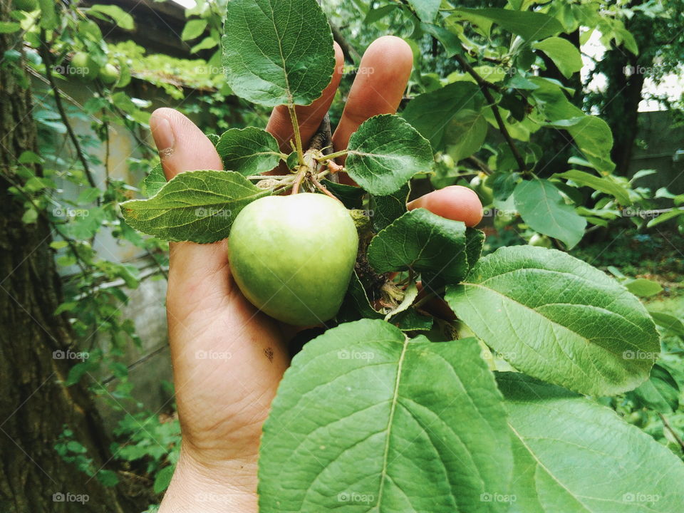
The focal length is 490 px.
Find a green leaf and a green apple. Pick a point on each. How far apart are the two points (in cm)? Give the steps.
Green leaf: at (557, 318), depth ≈ 17.0 cm
Green apple: at (293, 256), depth ≈ 16.6 cm
Offset across the image ≈ 9.3 cm
Depth offset = 17.0 - 16.6 = 0.4 cm
Distance = sqrt(offset across the image^2 + depth offset^2) = sqrt(9.3^2 + 0.4^2) = 9.3 cm
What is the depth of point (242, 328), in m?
0.215
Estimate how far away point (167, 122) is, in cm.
21.9
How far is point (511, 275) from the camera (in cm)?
18.2
